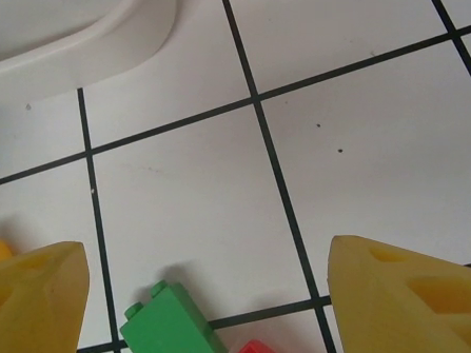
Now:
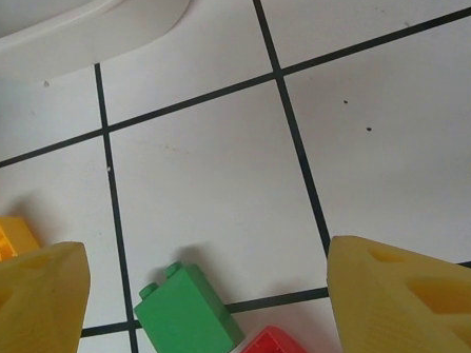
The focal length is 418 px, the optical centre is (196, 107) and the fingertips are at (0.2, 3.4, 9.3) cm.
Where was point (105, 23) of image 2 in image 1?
[91, 49]
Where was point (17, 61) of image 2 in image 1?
[3, 87]
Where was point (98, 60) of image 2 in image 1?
[81, 85]
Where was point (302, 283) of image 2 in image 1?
[283, 298]
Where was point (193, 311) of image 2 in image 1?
[178, 328]
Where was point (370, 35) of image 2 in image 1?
[340, 63]
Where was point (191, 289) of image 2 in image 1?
[176, 306]
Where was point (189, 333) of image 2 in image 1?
[174, 350]
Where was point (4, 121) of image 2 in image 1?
out of view
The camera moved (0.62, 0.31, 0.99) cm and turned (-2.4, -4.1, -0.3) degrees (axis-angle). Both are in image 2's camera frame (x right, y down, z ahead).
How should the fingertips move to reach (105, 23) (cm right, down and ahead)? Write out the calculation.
Same point in image 1: (91, 49)
Lens distortion: small
Corrected for the turn = (91, 49) rotated by (2.4, 4.1, 0.3) degrees = (122, 32)
Parallax in x = 122 - 105 = 17 px
Pixels from centre = 122 - 196 = -74 px
Depth = (focal length * move right - pixels from centre * move ahead) / parallax = (418 * 0.62 - (-74) * 0.99) / 17 = (259.16 - (-73.26)) / 17 = 332.42 / 17 = 19.6 cm
Right of the camera = (x - centre x) * depth / focal length = (105 - 196) * 19.6 / 418 = -4.3 cm
Down from the camera = (y - centre y) * depth / focal length = (23 - 107) * 19.6 / 418 = -3.9 cm
Offset = (right, down, depth) - fingertips = (-4.3, -3.9, 19.6) - (0.2, 3.4, 9.3) = (-4.5, -7.3, 10.3) cm
Between the fingers? no
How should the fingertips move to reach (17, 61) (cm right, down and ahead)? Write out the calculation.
Same point in image 1: (3, 87)
Lens distortion: small
Corrected for the turn = (3, 87) rotated by (2.4, 4.1, 0.3) degrees = (38, 69)
Parallax in x = 38 - 17 = 21 px
Pixels from centre = 38 - 196 = -158 px
Depth = (focal length * move right - pixels from centre * move ahead) / parallax = (418 * 0.62 - (-158) * 0.99) / 21 = (259.16 - (-156.42)) / 21 = 415.58 / 21 = 19.8 cm
Right of the camera = (x - centre x) * depth / focal length = (17 - 196) * 19.8 / 418 = -8.5 cm
Down from the camera = (y - centre y) * depth / focal length = (61 - 107) * 19.8 / 418 = -2.2 cm
Offset = (right, down, depth) - fingertips = (-8.5, -2.2, 19.8) - (0.2, 3.4, 9.3) = (-8.7, -5.6, 10.5) cm
Between the fingers? no
